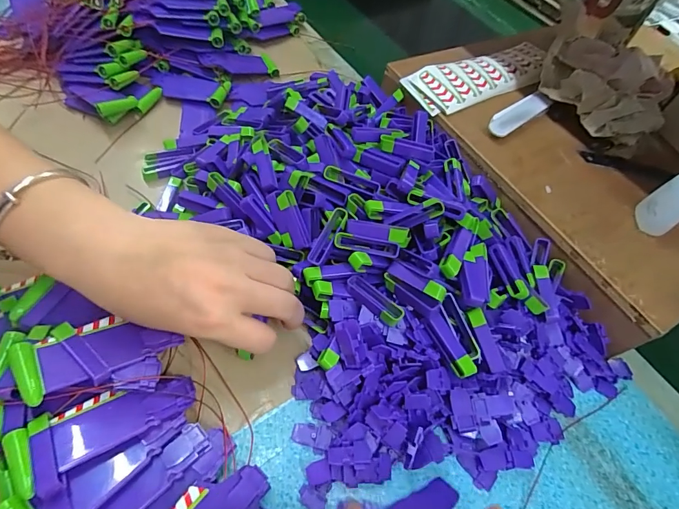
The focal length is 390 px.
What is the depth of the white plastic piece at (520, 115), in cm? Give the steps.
Endpoints: (490, 132), (547, 96)
Real span ≈ 6.8 cm
Apparent span = √((547 − 490)² + (132 − 96)²) = 67 px
Distance from the camera = focal length × real span / apparent span = 390 × 6.8 / 67 = 39.6 cm
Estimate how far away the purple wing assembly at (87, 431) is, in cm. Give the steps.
Endpoints: (8, 472), (194, 391)
Real span ≈ 11.8 cm
Apparent span = √((194 − 8)² + (472 − 391)²) = 203 px
Distance from the camera = focal length × real span / apparent span = 390 × 11.8 / 203 = 22.7 cm
